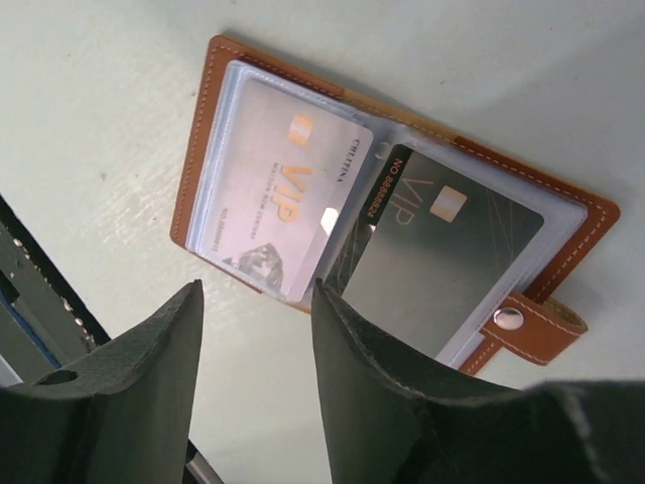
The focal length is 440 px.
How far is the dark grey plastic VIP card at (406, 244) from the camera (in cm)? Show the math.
Physical size ≈ 5.4 cm
Edges: (359, 220), (491, 288)
Apparent size = sqrt((491 - 359)^2 + (288 - 220)^2) = 148 px
Depth = focal length * physical size / apparent size = 440 * 5.4 / 148 = 16.1 cm
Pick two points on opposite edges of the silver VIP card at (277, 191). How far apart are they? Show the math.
Physical size ≈ 5.0 cm
Edges: (218, 165), (324, 212)
Apparent size = sqrt((324 - 218)^2 + (212 - 165)^2) = 116 px
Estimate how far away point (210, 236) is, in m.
0.207
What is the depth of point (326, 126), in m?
0.161
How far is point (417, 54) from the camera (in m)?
0.149
